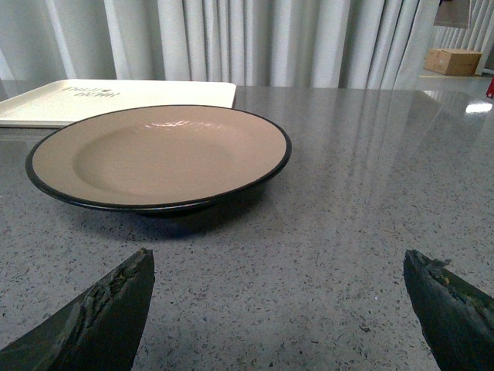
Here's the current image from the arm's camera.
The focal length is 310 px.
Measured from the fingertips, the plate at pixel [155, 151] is 25.8 centimetres away.
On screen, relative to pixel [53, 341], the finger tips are higher.
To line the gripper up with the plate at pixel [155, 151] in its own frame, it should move 10.6 centimetres left and 5.9 centimetres down.
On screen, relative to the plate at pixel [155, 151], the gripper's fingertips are lower.
